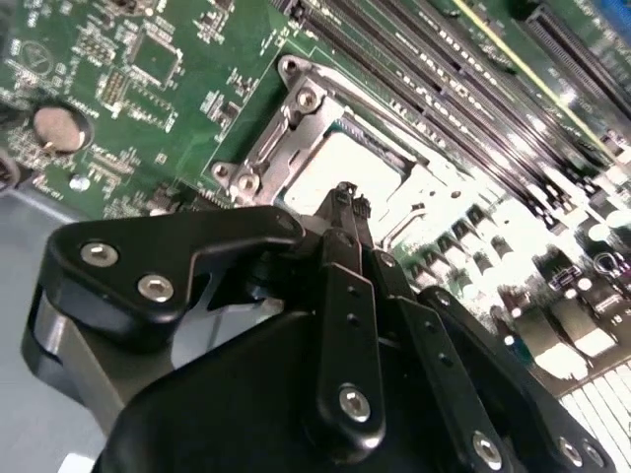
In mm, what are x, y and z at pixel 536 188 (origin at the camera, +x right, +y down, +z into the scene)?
(101, -21, 177)

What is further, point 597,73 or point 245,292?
point 597,73

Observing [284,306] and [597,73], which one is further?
[597,73]

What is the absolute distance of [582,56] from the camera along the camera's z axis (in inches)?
5.55

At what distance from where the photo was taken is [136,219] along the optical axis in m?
0.085

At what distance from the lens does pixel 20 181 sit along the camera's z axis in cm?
17.8

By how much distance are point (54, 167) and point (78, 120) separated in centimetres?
3.2

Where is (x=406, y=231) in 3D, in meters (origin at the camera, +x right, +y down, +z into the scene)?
(0.045, -0.002, 0.189)

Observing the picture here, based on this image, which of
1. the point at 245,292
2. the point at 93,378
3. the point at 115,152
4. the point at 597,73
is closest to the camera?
the point at 93,378

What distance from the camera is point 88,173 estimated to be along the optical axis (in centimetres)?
18.3

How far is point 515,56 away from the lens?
0.150 metres

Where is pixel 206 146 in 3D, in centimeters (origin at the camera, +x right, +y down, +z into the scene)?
(-4.8, -3.9, 17.4)

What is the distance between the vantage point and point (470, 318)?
0.114 meters

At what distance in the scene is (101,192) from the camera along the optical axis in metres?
0.188

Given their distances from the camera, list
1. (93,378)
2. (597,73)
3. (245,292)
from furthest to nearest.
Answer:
(597,73) > (245,292) > (93,378)

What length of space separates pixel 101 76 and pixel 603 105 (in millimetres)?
204

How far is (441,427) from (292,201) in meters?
0.130

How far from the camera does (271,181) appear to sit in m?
0.175

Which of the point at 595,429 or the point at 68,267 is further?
the point at 595,429

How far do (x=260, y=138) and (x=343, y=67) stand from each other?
4.4 cm

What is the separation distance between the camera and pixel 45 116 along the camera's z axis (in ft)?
0.532

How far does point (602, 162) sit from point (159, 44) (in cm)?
19.3
